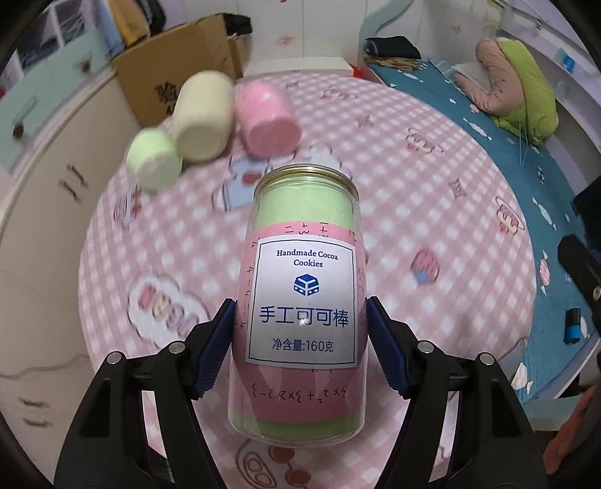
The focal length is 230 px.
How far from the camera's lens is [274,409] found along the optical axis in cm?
6.9

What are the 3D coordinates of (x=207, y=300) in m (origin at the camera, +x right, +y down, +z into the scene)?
(-0.073, 0.045, 0.165)

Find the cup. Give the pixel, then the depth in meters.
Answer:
(301, 293), 0.086 meters

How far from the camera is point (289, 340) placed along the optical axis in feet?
0.257

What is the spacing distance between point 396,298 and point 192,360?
5.68 inches

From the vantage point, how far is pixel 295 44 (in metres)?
1.093

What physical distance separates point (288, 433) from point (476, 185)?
296mm

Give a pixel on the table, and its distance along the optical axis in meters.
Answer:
[432,233], 0.185 meters

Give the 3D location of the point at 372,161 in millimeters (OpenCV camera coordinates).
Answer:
(76, -85, 228)

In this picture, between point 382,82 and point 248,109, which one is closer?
point 248,109

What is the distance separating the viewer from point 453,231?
184mm

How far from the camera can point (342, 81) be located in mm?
329

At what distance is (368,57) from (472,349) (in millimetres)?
1534

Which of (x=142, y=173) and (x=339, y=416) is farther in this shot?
(x=142, y=173)

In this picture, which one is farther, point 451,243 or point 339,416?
point 451,243

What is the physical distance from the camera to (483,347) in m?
0.132

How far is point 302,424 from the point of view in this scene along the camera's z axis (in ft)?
0.217

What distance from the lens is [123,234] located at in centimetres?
19.9

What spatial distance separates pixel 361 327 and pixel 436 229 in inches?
5.70
